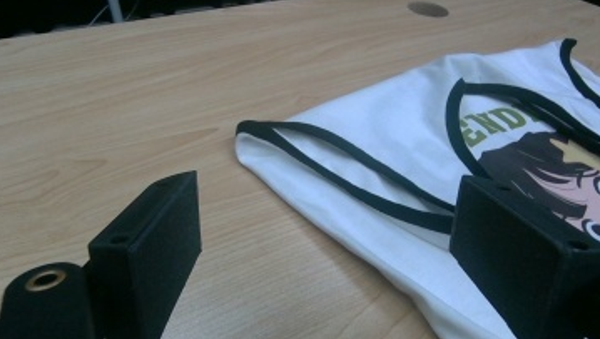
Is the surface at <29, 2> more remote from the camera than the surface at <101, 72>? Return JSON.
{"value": true}
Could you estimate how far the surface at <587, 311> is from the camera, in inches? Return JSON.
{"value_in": 2.7}
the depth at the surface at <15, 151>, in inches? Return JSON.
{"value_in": 8.4}
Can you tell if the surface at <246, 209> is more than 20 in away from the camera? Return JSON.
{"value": false}
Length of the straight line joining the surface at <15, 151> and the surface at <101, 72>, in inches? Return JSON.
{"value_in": 3.8}
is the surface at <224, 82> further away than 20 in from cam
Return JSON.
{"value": false}
